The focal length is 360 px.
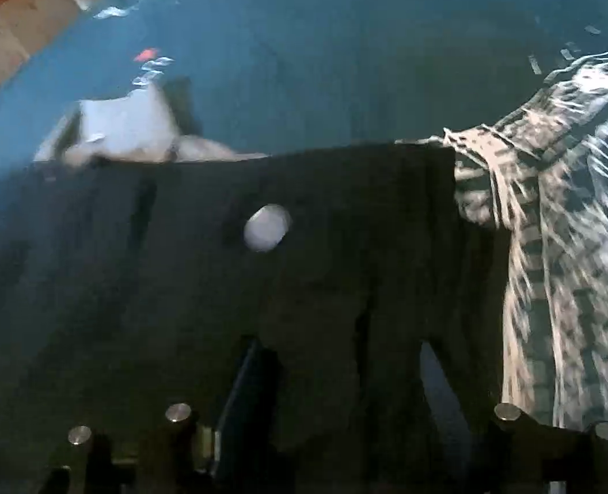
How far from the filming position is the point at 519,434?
60 millimetres

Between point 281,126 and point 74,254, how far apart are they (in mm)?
134

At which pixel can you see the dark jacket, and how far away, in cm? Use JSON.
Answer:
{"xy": [181, 287], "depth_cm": 14.1}

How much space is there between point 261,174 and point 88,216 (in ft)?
0.349

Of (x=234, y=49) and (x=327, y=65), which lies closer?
(x=327, y=65)

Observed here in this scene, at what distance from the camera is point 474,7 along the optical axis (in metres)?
0.200

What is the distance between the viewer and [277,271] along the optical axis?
132 mm

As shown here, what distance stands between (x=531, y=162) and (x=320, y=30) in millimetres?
193

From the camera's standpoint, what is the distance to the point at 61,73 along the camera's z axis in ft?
1.422

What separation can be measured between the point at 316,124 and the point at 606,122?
14.5 centimetres

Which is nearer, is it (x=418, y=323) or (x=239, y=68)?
(x=418, y=323)

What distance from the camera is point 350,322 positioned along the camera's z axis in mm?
115

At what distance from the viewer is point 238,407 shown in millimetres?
83

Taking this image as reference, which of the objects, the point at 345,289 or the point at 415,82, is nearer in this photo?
the point at 345,289

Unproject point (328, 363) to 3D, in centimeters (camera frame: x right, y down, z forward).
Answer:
(0.7, 3.7, 10.9)

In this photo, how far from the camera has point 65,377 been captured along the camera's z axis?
5.01 inches

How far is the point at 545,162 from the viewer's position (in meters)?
0.120

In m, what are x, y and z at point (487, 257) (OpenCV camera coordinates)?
(0.066, 0.004, 0.117)
